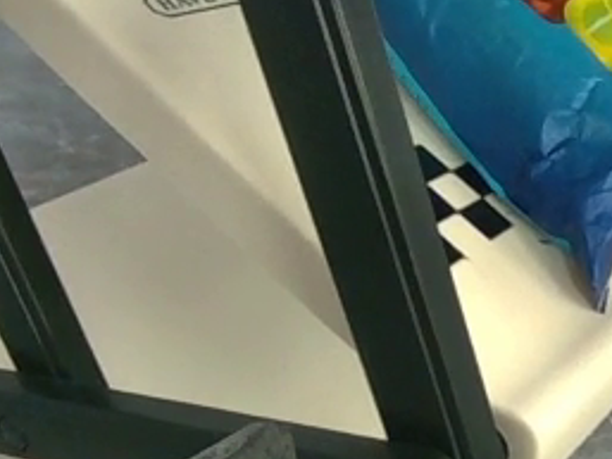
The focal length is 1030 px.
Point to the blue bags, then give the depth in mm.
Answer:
(601, 29), 298 mm

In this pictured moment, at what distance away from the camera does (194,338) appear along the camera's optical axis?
485 millimetres

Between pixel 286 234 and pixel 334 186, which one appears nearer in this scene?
pixel 334 186

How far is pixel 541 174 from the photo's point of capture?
0.281 meters

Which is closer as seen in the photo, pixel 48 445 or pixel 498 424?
pixel 498 424

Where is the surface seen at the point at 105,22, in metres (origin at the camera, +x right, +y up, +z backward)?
(-0.048, 0.052, -0.293)

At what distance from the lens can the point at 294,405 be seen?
0.474m

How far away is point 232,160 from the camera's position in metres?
0.275

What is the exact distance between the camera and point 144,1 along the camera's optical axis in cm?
30.3

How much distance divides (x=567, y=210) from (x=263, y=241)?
0.081 m

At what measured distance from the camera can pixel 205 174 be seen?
28.0 centimetres

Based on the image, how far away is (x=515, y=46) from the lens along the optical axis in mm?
288

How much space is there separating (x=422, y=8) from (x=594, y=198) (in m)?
0.074

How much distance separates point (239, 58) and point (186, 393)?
0.205m

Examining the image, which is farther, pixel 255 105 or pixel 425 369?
pixel 255 105

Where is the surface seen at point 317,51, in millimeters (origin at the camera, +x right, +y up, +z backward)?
(3, 33, -201)

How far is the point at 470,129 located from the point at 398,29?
3.7 centimetres

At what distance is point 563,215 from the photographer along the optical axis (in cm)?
27.8
